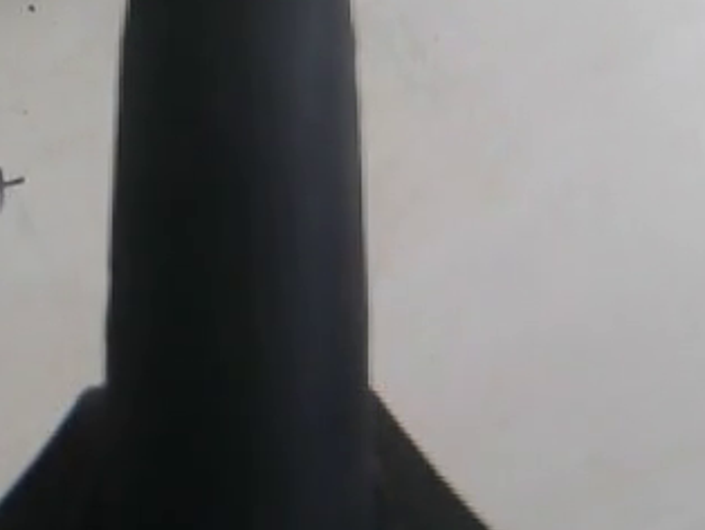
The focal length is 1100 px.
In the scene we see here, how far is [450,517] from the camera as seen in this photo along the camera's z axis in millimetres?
88

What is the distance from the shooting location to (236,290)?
75mm

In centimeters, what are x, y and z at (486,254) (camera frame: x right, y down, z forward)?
(3.0, -0.3, 25.5)

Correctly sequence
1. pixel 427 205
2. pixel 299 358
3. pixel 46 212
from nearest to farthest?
pixel 299 358 < pixel 46 212 < pixel 427 205

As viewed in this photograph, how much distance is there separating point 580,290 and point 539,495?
1.81 inches

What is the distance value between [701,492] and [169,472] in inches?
7.95

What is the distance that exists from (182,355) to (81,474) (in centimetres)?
2.2

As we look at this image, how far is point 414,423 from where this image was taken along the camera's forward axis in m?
0.243

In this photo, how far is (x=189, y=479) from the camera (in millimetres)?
75

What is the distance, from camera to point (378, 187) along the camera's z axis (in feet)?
0.830

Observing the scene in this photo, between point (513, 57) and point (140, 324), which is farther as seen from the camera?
point (513, 57)

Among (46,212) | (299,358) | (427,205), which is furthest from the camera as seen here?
(427,205)

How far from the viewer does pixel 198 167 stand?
0.076 meters

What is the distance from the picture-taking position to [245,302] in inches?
2.95

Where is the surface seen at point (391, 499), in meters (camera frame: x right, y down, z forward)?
(0.003, 0.018, 0.090)

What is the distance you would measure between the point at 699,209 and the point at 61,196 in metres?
0.147

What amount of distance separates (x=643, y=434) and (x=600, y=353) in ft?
0.062

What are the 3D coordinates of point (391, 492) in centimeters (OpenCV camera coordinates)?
(0.3, 1.8, 9.1)

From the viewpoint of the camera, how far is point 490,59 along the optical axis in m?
0.266

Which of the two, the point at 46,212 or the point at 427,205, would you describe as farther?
the point at 427,205

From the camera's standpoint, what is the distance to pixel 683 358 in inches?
10.27

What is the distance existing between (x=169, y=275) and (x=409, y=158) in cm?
18.4
